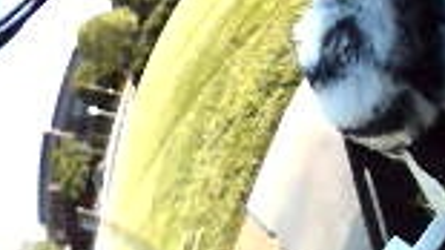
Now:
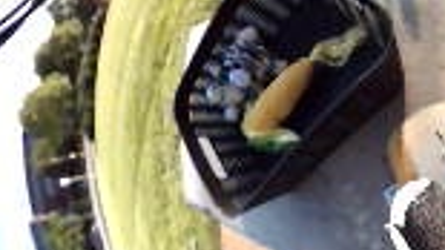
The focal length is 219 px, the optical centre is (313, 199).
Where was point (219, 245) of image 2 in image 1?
[229, 249]
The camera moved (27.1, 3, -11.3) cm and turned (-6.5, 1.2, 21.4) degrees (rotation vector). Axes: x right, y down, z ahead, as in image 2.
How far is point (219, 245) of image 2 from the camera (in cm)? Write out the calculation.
Match in image 1: (229, 249)
Lens distortion: too large to triangulate
Depth: about 176.2 cm
